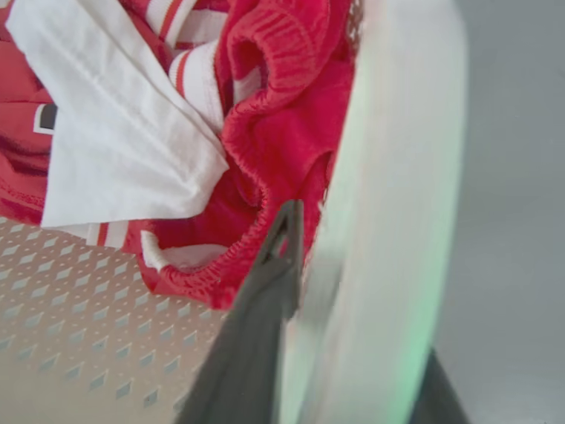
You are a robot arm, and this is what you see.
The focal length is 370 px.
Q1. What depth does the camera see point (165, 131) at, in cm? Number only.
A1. 16.6

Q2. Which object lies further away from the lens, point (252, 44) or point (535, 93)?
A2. point (535, 93)

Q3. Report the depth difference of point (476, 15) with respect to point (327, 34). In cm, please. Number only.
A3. 3.8

